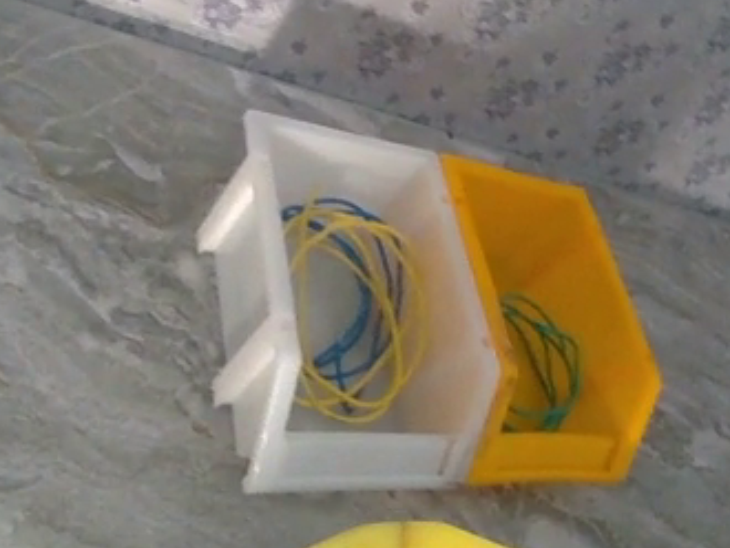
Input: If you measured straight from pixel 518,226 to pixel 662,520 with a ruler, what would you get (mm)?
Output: 209 mm
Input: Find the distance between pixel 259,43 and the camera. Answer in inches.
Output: 23.1 in
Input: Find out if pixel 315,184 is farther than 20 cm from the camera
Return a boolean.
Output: True
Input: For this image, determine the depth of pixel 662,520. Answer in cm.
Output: 55.5 cm
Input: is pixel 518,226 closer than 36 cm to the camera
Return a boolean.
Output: False
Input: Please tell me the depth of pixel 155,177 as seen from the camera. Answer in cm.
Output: 48.9 cm
